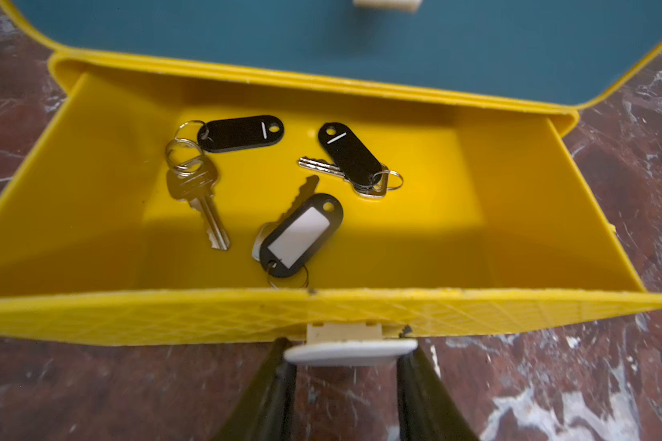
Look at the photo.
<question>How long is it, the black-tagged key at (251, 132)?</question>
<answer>4.8 centimetres</answer>
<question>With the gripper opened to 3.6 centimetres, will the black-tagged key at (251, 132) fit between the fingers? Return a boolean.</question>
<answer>True</answer>
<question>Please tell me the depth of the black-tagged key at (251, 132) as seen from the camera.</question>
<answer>16.0 centimetres</answer>
